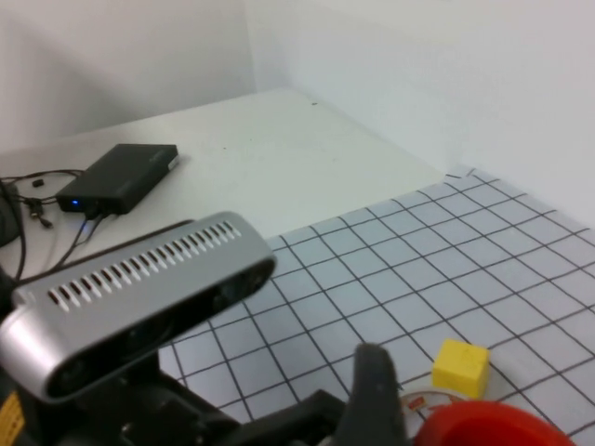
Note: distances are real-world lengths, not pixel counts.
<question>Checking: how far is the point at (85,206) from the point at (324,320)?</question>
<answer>424 mm</answer>
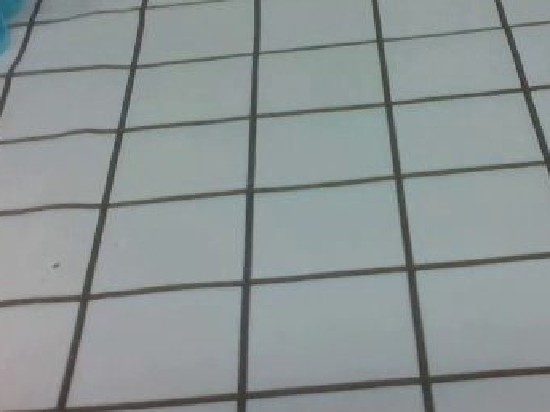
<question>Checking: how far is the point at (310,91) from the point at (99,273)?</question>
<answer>110 mm</answer>
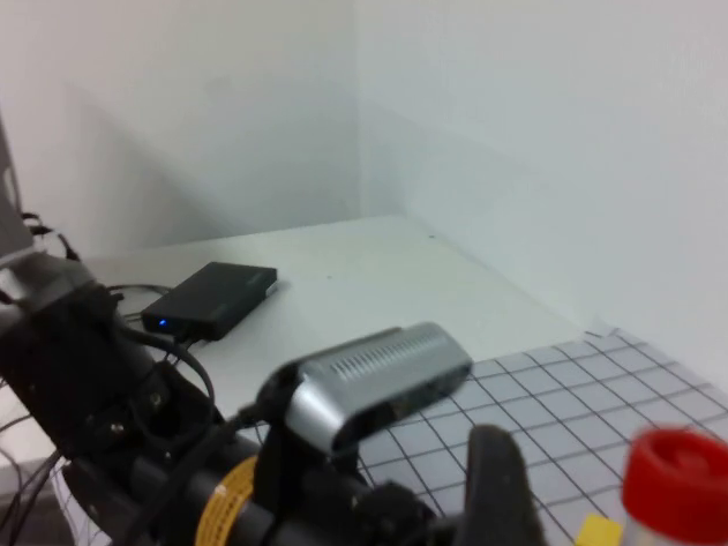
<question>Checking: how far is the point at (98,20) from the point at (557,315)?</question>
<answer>858 mm</answer>
